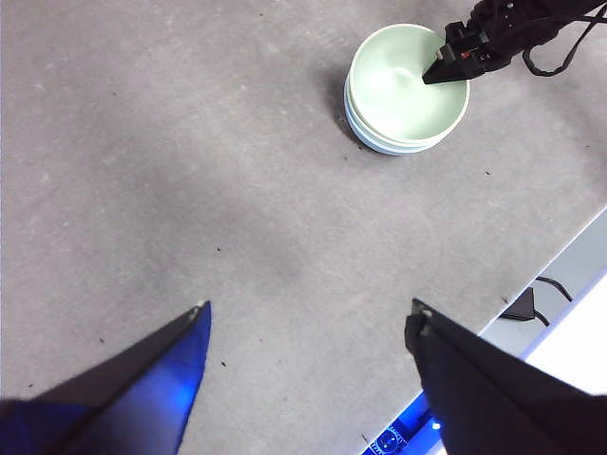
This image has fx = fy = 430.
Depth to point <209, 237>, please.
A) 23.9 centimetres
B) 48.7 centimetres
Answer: B
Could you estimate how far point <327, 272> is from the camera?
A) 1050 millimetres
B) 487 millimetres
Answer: B
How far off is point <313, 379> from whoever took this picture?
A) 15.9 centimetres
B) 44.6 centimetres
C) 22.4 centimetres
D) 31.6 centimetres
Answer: B
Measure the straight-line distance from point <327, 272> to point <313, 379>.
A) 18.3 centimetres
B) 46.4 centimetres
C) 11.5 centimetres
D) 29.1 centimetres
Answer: C
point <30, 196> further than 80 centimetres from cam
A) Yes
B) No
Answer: B
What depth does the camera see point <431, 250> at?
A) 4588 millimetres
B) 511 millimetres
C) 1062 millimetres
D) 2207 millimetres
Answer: B
